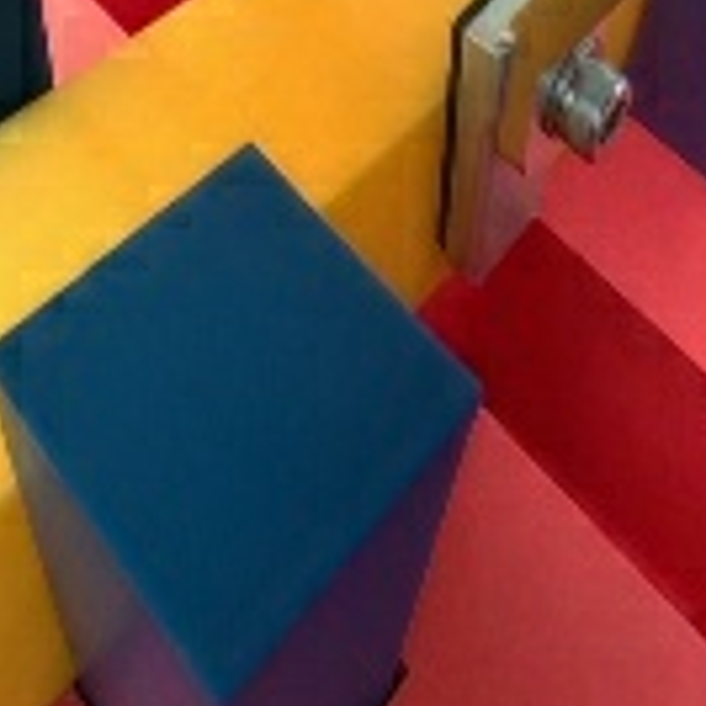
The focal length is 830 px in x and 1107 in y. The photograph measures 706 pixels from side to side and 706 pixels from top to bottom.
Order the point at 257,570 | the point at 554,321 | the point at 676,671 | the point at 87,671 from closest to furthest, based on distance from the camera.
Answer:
the point at 257,570, the point at 87,671, the point at 676,671, the point at 554,321

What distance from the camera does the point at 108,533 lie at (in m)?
0.062

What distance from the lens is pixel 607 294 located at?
0.154 metres

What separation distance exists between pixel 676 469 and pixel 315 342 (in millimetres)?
111

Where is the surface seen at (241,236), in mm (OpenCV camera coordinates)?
(-10, -8, 76)

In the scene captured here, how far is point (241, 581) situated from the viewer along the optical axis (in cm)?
6.2

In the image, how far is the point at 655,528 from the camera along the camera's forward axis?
0.561ft

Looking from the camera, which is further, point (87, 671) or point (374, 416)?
point (87, 671)

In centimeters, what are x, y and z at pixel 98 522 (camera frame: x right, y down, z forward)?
(-1.9, 1.0, 6.2)

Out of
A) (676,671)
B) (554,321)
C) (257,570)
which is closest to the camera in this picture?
(257,570)

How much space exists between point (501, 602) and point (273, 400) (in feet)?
0.212

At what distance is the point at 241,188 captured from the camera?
3.09 inches

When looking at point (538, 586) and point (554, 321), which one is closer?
point (538, 586)

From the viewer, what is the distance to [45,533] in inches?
3.11

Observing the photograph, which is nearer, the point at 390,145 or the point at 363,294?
the point at 363,294

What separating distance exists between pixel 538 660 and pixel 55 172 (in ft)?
0.268

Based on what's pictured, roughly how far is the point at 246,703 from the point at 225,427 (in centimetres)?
1.6

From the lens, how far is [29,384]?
67 millimetres

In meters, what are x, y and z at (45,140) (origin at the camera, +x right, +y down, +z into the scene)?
(-0.039, -0.020, 0.104)

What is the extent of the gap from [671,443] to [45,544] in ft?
0.391

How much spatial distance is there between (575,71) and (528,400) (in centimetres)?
8.4

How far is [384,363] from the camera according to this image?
0.071m

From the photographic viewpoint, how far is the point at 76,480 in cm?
6.4
